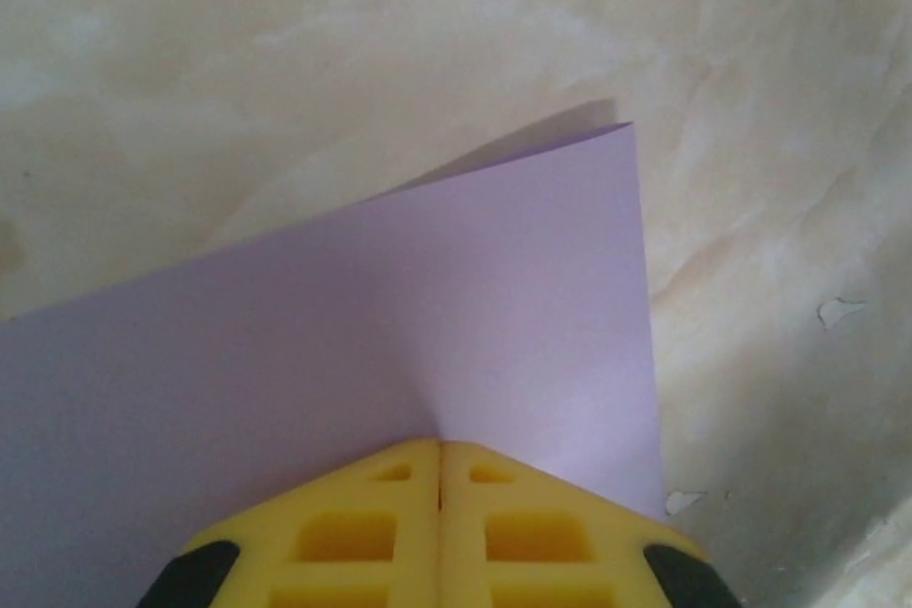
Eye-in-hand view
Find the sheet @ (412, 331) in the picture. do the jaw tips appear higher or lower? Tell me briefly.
In the picture, the jaw tips appear lower than the sheet @ (412, 331).
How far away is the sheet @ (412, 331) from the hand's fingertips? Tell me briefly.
The sheet @ (412, 331) sits 0.9 in from the gripper's fingertips.
